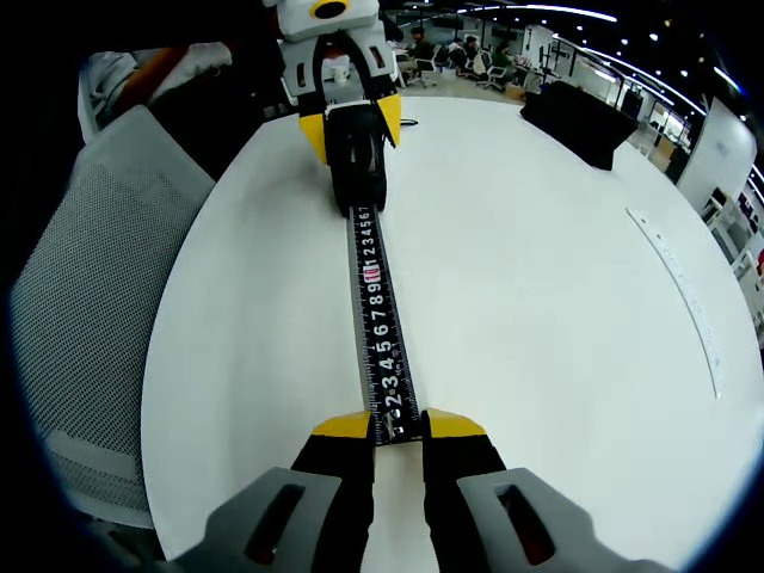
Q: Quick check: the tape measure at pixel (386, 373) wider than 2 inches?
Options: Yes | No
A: No
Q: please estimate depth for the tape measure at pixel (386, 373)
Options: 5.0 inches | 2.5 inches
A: 5.0 inches
